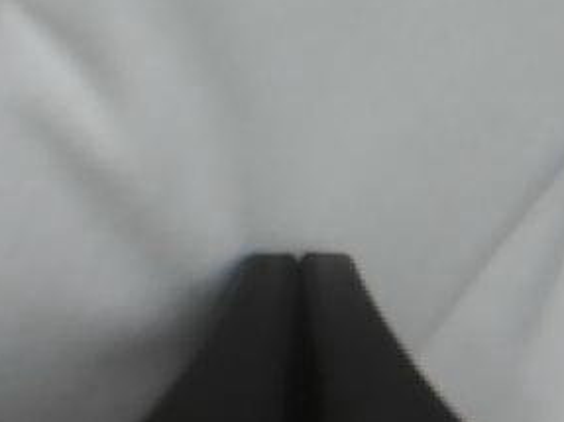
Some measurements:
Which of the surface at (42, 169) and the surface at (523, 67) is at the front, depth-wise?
Of the surface at (42, 169) and the surface at (523, 67), the shallower in depth is the surface at (42, 169).
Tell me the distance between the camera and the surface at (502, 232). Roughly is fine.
In this image, the depth of the surface at (502, 232) is roughly 137 mm.
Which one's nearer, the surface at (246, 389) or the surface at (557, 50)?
Between the surface at (246, 389) and the surface at (557, 50), the lens is nearest to the surface at (246, 389).
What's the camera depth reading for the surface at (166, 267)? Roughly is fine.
Looking through the camera, the surface at (166, 267) is about 116 mm away.
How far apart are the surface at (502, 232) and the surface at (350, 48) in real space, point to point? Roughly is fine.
Taking depth into account, the surface at (502, 232) and the surface at (350, 48) are 36 mm apart.
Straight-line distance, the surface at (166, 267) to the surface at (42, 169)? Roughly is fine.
The distance separating the surface at (166, 267) and the surface at (42, 169) is roughly 19 mm.
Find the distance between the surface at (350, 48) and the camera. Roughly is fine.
From the viewpoint of this photo, the surface at (350, 48) is 121 mm away.
